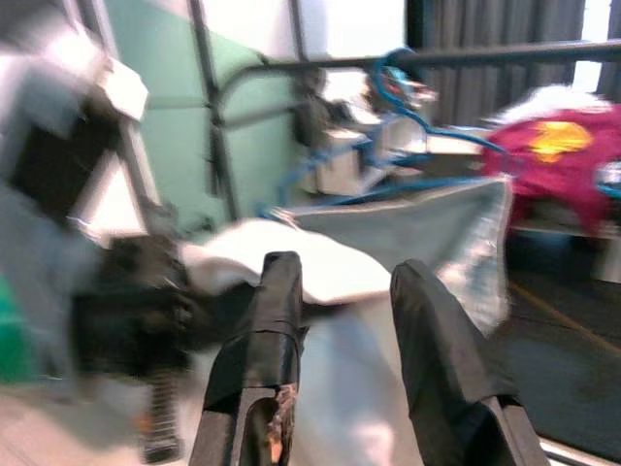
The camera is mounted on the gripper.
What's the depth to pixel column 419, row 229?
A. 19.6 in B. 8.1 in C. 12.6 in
A.
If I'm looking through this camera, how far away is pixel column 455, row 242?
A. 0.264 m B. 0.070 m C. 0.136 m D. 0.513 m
D.
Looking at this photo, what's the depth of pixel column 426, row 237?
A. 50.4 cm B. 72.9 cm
A.
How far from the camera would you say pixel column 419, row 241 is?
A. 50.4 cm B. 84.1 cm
A.
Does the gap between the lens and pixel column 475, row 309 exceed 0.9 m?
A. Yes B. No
B.
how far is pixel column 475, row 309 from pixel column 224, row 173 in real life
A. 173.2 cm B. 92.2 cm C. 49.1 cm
C.
